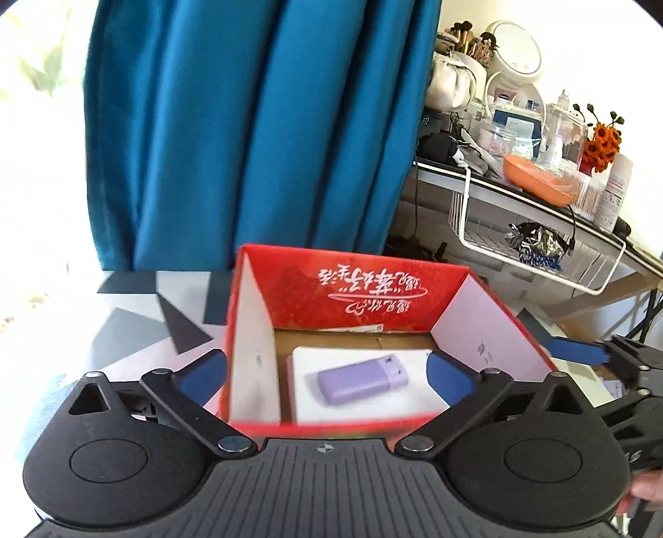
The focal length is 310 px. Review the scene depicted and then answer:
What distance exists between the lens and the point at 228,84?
0.27m

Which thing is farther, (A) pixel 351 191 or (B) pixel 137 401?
(A) pixel 351 191

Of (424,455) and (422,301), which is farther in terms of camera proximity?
(422,301)

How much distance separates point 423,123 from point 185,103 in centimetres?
34.4

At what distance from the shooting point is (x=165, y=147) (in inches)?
11.91

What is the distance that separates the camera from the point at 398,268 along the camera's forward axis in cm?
37.6

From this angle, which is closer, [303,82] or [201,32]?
[201,32]

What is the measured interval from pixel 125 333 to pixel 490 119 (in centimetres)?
78.2

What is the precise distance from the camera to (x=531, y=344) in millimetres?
272

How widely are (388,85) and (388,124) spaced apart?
56mm

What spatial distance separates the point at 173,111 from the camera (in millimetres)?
274

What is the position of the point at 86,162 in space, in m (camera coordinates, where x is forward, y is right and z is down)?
(0.283, -0.303, -0.149)

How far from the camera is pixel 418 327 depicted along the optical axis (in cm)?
43.0

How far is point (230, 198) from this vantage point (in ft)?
1.28

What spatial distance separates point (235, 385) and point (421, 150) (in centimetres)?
38.1

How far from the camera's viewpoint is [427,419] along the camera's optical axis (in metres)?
0.18

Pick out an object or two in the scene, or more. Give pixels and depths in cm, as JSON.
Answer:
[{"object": "red box", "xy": [352, 298], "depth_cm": 38.5}, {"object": "purple case", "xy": [362, 379], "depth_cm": 28.7}, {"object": "white slab", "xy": [306, 403], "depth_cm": 27.7}, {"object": "counter", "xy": [136, 331], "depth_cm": 34.9}]

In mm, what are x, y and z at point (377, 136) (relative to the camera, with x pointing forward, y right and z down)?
(371, 67, -187)
